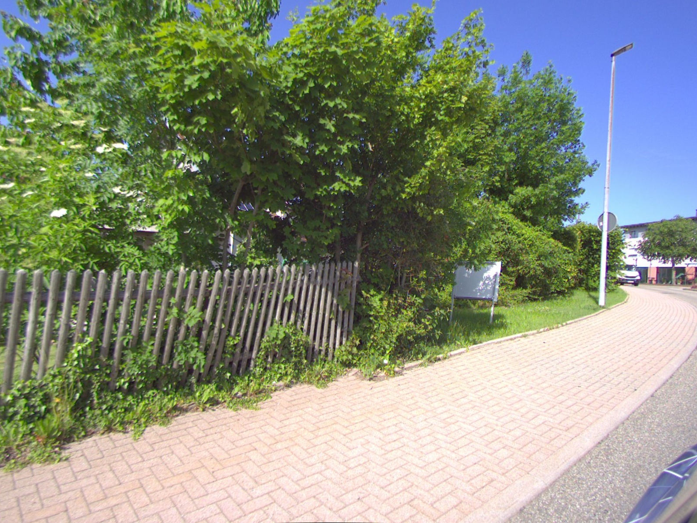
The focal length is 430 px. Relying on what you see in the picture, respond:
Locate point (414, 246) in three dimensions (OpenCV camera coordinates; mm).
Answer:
(921, -209, 6106)

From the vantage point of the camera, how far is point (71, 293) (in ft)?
10.2

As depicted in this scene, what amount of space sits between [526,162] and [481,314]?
23.3ft

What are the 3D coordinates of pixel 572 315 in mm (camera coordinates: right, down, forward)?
(5217, 1201, 10336)

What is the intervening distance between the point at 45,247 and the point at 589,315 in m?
11.2

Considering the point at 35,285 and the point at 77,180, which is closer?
the point at 35,285

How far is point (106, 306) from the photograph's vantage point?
364 cm

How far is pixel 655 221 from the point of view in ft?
182

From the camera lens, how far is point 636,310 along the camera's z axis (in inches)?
516

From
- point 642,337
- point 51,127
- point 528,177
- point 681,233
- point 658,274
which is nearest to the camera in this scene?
point 51,127

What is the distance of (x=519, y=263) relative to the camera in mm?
12910

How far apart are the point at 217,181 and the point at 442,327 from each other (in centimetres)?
509

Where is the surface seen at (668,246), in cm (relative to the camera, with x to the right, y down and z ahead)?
(3893, -179, 5450)

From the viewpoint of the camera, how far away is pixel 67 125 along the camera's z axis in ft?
14.4

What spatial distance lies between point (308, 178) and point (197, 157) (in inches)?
51.7

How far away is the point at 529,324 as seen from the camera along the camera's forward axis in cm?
841

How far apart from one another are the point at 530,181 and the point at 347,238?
37.3 feet

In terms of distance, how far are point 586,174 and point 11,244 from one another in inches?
649

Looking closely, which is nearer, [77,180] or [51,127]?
[77,180]

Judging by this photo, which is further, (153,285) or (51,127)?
(51,127)

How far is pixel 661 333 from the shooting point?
30.0ft

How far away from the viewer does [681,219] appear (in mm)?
53207

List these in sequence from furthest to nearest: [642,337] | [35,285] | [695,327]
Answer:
[695,327] → [642,337] → [35,285]
